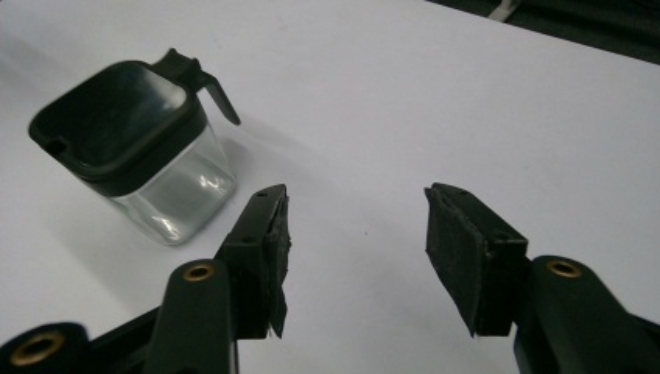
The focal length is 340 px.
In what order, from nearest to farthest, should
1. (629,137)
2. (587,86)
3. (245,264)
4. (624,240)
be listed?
(245,264)
(624,240)
(629,137)
(587,86)

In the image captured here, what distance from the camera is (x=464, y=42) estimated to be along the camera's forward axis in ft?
1.13

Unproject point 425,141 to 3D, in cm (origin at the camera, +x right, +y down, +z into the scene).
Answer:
(7.9, -3.7, 27.7)

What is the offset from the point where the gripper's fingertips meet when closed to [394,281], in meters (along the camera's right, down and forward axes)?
(0.033, 0.054, 0.103)

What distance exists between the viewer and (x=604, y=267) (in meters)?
0.21

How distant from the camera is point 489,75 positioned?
31.7 cm

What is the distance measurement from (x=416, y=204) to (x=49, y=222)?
0.897 feet

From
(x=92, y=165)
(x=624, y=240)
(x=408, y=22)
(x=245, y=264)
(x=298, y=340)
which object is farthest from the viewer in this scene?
(x=408, y=22)

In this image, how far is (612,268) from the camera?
21.5 cm

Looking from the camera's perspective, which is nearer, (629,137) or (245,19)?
(629,137)

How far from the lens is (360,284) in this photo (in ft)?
0.71

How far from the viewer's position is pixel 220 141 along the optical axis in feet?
0.94

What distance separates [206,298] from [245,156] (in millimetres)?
225

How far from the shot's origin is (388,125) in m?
0.29

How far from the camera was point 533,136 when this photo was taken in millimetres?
275

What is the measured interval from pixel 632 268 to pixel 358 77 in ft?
0.83

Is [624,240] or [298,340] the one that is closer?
[298,340]

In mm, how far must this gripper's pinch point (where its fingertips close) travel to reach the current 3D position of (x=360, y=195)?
139

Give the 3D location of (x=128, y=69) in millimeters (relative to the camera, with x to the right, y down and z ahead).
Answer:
(-117, -68, 195)

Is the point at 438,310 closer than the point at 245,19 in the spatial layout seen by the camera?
Yes

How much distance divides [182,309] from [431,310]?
0.18 m

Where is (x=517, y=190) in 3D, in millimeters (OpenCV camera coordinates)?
(139, 3, 248)

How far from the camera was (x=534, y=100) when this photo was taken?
297 millimetres

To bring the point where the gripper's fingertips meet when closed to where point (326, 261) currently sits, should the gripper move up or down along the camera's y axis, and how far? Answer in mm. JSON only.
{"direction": "down", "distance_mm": 43}

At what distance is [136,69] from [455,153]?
228 mm

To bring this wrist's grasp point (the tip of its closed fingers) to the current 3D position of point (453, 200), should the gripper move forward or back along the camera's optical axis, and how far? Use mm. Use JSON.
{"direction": "back", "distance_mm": 24}

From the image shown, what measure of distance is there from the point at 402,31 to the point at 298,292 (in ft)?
0.95
